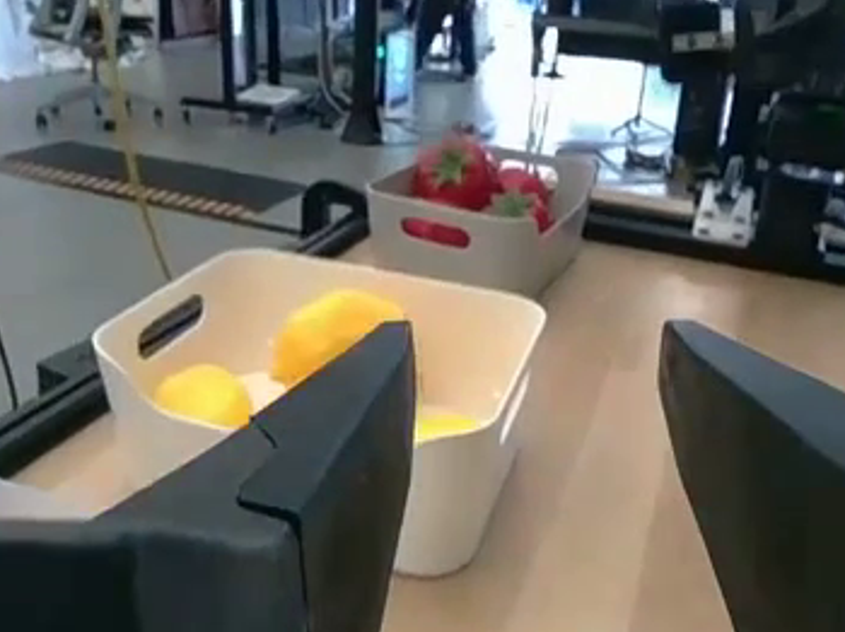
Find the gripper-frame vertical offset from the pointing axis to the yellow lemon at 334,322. 112 mm down.
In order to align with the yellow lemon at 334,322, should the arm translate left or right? Left.
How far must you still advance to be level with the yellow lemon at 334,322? 241 mm.
